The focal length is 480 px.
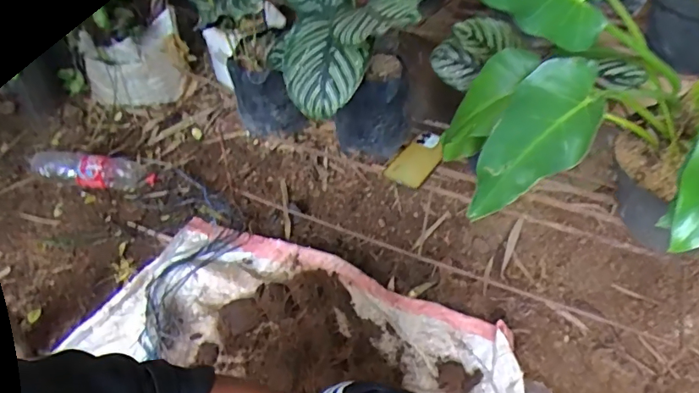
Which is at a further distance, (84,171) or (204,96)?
(204,96)

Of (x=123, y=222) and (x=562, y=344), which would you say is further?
(x=123, y=222)

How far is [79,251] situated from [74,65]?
69.6 centimetres

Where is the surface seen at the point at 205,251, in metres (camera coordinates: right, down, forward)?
(-0.326, 0.125, 1.095)

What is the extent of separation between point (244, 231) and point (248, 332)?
0.265 m

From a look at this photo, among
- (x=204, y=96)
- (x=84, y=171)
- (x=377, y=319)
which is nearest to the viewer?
(x=377, y=319)

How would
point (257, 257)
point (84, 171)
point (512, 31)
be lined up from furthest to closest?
1. point (84, 171)
2. point (257, 257)
3. point (512, 31)

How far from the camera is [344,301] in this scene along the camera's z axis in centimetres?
101.5

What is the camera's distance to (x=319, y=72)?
0.741m

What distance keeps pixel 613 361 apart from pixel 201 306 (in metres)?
0.839

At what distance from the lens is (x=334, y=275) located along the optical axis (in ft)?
3.392

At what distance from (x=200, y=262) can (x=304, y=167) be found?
0.429 m

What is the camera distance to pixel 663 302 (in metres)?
1.053

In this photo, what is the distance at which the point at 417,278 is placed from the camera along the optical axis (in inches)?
42.45

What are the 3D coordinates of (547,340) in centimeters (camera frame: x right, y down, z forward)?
(40.9, 29.6, 99.8)

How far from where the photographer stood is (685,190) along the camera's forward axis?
452 millimetres

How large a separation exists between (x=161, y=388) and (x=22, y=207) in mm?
1138

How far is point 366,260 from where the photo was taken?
3.754ft

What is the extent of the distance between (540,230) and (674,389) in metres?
0.442

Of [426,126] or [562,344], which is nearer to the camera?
[562,344]

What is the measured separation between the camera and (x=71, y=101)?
60.15 inches

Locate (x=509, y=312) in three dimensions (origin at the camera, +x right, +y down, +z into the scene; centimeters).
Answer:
(33.8, 24.7, 102.7)

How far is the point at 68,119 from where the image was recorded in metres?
1.516
